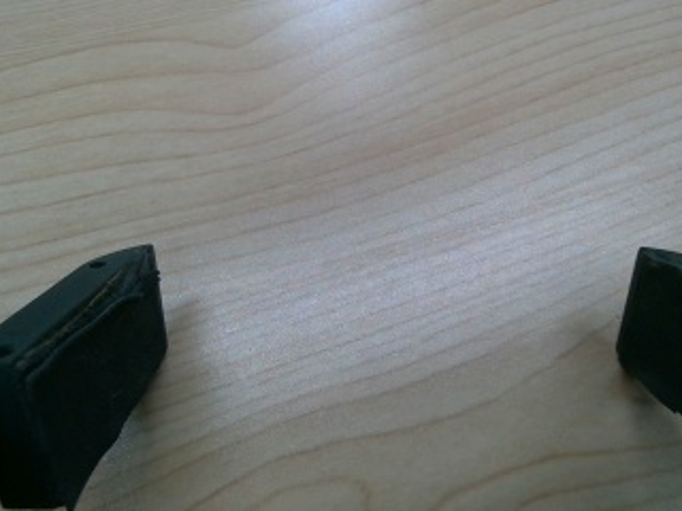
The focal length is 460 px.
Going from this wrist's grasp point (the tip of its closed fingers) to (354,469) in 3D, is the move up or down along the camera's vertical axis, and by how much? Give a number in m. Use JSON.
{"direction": "down", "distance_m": 0.033}

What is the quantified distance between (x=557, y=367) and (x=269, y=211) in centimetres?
7.0

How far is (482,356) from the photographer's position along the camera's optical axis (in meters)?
0.09

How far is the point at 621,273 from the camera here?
0.10 m

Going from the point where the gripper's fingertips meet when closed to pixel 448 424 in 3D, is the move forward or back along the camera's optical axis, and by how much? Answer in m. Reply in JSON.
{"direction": "back", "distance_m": 0.024}

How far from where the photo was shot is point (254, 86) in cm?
12.4

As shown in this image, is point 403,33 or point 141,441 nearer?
point 141,441

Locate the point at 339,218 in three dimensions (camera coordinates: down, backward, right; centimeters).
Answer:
(-0.9, -10.7, 0.0)

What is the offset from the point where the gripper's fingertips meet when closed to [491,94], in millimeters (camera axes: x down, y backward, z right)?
(-49, -10, 29)

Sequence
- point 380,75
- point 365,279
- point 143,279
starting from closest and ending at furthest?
point 143,279 → point 365,279 → point 380,75

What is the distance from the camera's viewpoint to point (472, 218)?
0.11m

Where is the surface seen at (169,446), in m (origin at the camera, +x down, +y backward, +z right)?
(0.036, -0.087, -0.033)

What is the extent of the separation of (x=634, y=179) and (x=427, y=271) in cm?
5.7

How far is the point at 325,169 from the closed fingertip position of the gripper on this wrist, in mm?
31

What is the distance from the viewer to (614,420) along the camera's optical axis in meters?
0.09

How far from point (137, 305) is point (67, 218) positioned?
4.8 cm

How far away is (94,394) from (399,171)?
0.08 meters

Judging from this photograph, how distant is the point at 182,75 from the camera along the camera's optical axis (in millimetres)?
126

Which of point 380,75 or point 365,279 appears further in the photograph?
point 380,75

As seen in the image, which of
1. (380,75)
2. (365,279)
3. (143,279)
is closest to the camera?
(143,279)

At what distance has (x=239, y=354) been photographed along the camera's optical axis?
0.09 metres

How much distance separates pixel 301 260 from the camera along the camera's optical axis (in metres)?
0.10

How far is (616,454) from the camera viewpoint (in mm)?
86

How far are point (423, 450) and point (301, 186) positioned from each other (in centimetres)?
6.4

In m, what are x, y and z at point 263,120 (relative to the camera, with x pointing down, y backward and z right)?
(-0.035, -0.119, -0.020)

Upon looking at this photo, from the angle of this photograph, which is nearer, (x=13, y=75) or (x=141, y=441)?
(x=141, y=441)

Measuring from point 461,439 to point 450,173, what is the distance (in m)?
0.06
